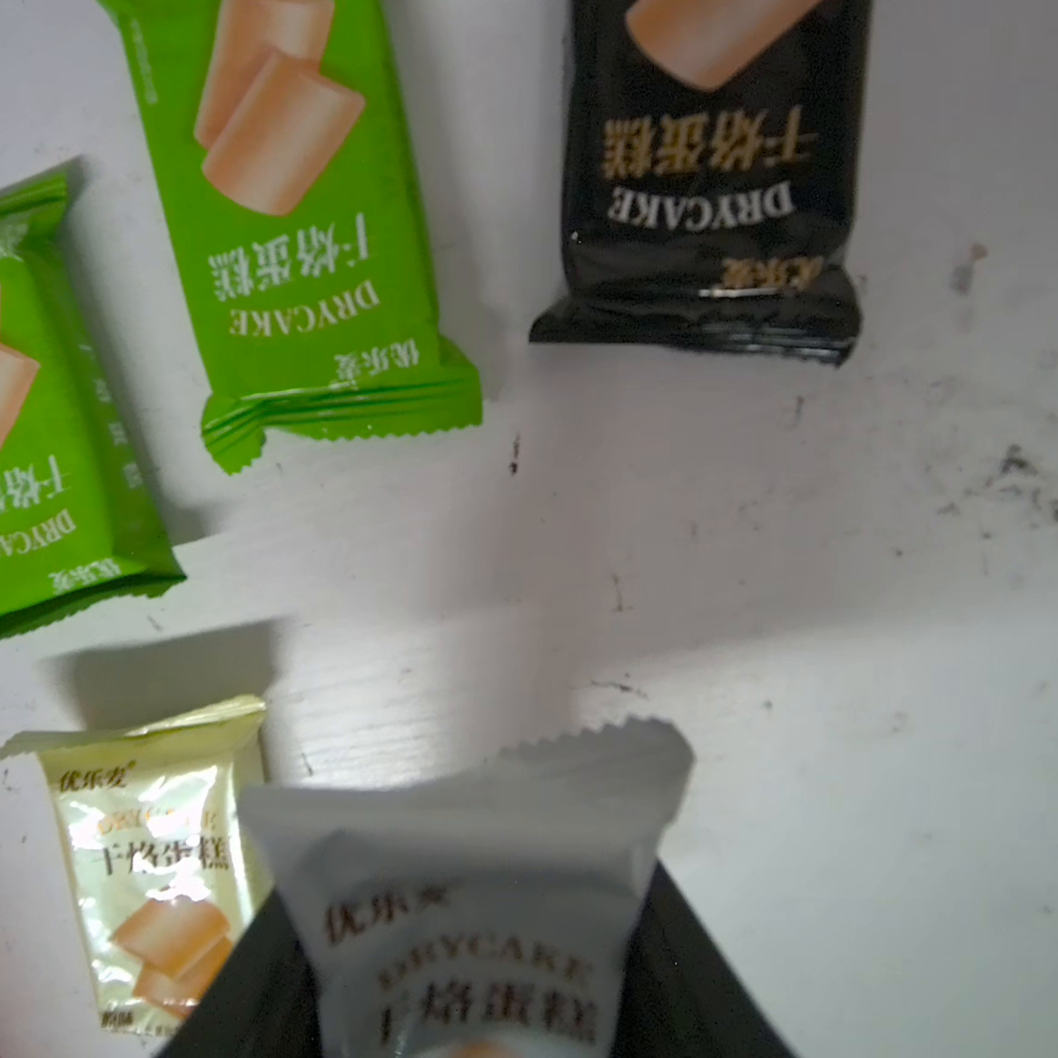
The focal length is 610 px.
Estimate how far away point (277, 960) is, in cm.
6.7
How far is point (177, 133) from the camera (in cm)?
10.2
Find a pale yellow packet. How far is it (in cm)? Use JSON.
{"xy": [172, 885], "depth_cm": 13.0}
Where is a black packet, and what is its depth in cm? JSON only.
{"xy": [711, 166], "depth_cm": 9.2}
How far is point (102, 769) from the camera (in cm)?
12.7
